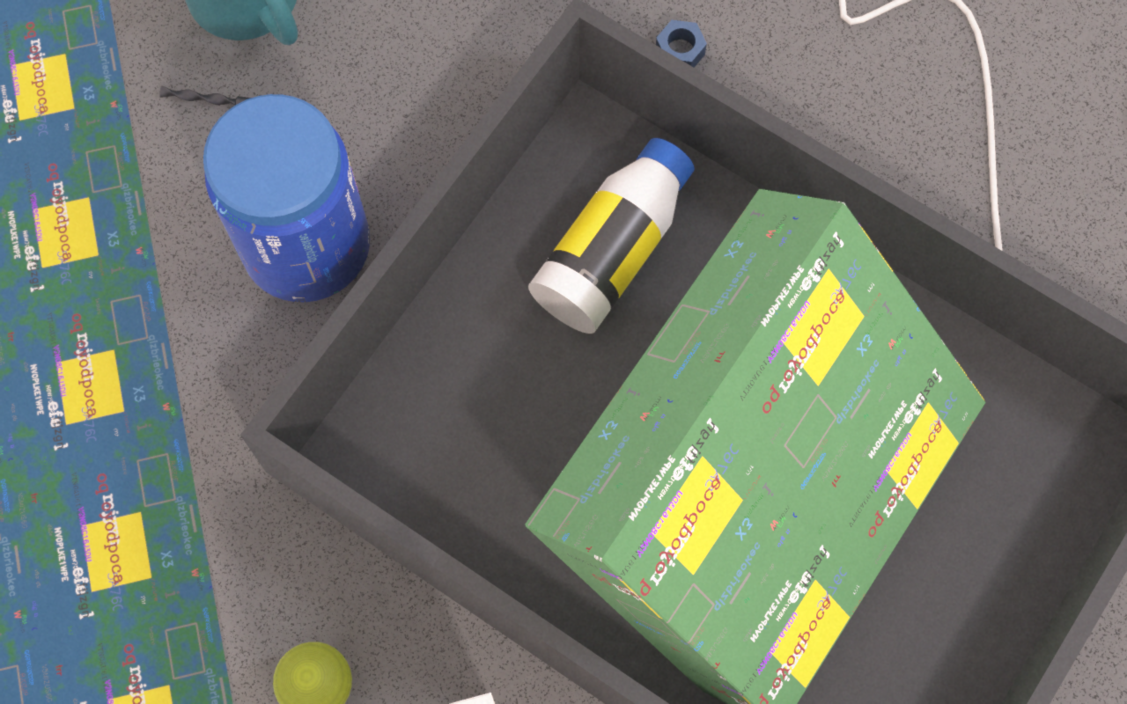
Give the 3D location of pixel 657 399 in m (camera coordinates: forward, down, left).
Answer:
(0.782, 0.022, -0.043)

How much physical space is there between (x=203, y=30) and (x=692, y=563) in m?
0.459

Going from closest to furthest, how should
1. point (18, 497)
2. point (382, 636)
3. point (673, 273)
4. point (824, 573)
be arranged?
point (824, 573) → point (382, 636) → point (673, 273) → point (18, 497)

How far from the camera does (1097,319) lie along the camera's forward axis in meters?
0.865

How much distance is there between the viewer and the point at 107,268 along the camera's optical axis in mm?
1948

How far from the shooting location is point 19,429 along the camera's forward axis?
1887 millimetres

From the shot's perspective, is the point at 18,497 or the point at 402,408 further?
the point at 18,497

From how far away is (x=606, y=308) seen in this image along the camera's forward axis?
36.02 inches

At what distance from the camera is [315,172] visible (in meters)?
0.842

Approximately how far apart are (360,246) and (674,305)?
0.582 ft

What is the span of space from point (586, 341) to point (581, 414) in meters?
0.043

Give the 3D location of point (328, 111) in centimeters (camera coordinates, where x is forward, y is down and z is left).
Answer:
(98.8, -14.1, 13.7)

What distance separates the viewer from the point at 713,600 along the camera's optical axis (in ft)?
2.583

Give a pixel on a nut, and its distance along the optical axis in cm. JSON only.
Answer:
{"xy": [686, 34], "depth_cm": 99.4}

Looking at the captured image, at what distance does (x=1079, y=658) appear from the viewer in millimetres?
885

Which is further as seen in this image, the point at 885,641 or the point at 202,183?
the point at 202,183

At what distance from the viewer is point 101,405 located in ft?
6.219

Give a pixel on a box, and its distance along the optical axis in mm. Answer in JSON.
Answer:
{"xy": [763, 453], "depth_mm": 790}

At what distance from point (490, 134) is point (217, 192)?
0.151 metres
